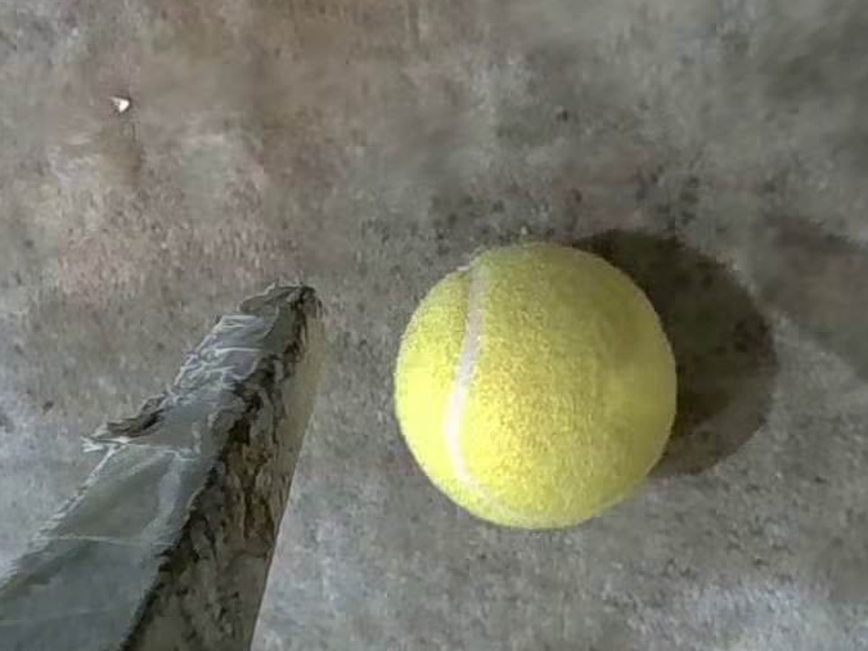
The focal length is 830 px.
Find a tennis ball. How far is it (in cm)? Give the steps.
Position in the image: (535, 385)
Opposite edges: (458, 269), (615, 504)
Span in pixels = sqrt((615 - 458)^2 + (504 - 269)^2) = 283 px
Real span ≈ 6.2 cm
Depth = focal length * real span / span in pixels = 830 * 6.2 / 283 = 18.2 cm
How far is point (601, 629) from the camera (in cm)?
24.5
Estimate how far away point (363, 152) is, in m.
0.237
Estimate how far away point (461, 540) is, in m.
0.259
